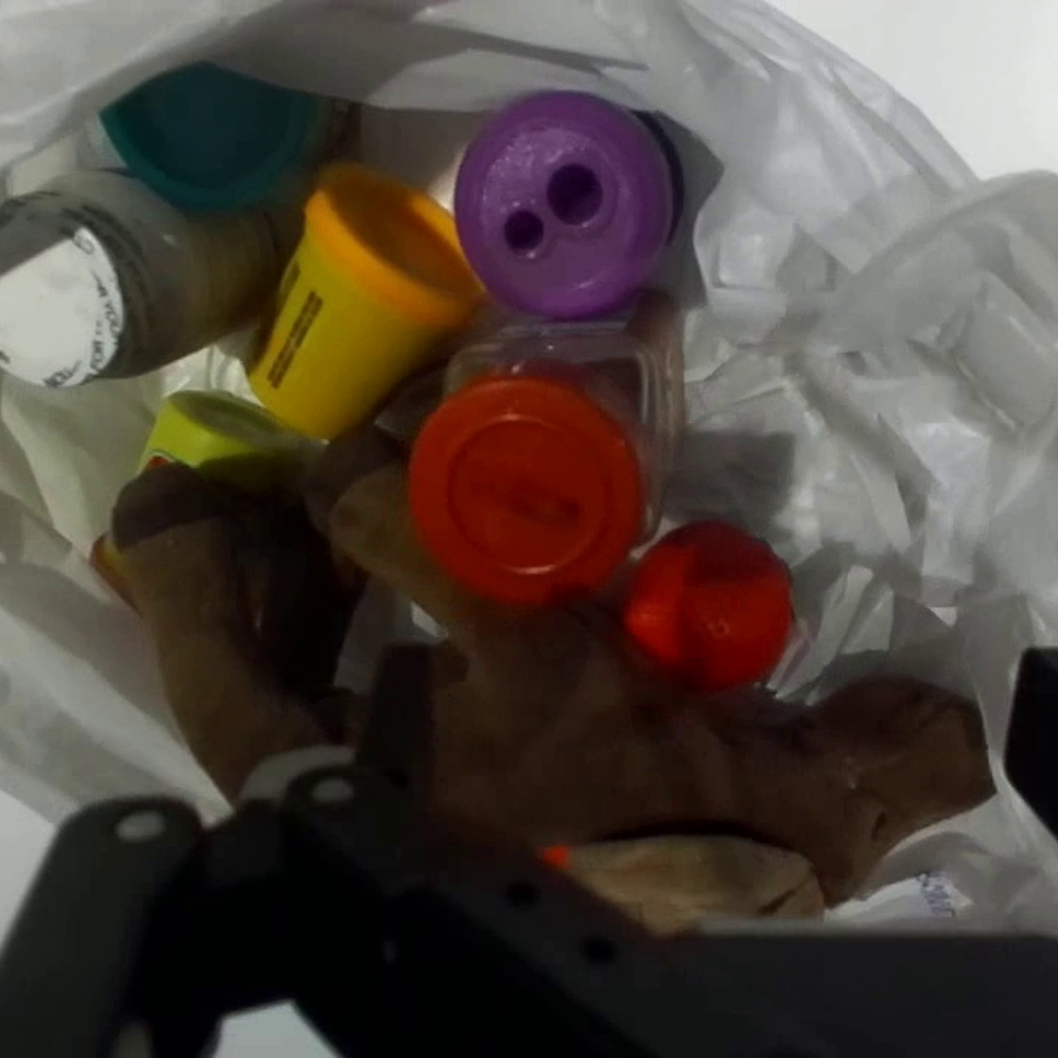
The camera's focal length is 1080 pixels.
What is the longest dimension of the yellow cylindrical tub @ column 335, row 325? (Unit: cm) roughly 6.6 centimeters
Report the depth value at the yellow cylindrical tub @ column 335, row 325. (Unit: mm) roughly 256 millimeters
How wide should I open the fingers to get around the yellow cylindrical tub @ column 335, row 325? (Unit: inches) roughly 1.7 inches
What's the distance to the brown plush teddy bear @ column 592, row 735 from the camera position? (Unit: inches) roughly 9.9 inches
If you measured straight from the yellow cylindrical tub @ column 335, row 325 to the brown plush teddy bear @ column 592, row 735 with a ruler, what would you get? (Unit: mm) roughly 114 millimeters
